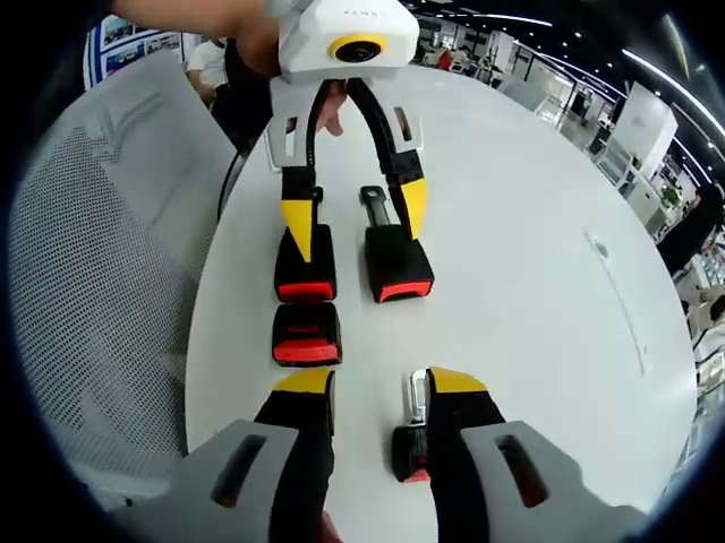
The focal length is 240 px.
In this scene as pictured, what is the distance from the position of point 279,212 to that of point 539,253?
0.343 metres

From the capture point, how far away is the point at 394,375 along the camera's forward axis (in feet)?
0.572

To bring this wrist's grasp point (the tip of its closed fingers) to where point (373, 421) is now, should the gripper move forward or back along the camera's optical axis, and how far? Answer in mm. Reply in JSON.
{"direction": "forward", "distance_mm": 26}

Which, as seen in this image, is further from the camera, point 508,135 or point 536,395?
point 508,135

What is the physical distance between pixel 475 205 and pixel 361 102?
0.736ft

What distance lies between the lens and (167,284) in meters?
0.183

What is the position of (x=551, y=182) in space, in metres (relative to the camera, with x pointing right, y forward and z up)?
(0.399, 0.392, 0.197)

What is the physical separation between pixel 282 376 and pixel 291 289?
6.9 centimetres

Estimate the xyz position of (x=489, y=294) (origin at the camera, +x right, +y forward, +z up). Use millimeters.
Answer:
(124, 226, -24)

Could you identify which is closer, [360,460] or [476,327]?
[360,460]

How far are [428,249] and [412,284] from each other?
7.5 cm

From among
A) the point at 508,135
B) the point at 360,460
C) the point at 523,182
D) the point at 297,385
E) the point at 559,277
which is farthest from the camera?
the point at 508,135

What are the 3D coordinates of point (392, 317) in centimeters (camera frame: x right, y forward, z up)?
(1.9, 20.2, -3.9)

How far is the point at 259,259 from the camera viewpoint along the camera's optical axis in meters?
0.221

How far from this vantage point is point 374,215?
0.845 ft

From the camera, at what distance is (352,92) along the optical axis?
0.132m

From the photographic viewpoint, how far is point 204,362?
0.513 feet

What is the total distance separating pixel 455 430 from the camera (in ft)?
0.203

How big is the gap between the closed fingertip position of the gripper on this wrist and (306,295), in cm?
9.0

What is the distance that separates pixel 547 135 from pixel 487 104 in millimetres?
268

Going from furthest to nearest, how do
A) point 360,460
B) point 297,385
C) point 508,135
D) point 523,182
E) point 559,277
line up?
point 508,135 → point 523,182 → point 559,277 → point 360,460 → point 297,385

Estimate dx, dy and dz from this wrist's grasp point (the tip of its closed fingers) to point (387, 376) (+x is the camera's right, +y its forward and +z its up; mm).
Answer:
(10, 48, -19)

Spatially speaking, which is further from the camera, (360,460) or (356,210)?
(356,210)

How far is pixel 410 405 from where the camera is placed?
0.526ft

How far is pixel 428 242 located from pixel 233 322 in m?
0.211

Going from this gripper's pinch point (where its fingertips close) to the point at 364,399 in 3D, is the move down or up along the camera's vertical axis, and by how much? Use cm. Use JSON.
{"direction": "down", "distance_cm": 3.4}

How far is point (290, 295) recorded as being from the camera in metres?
0.180
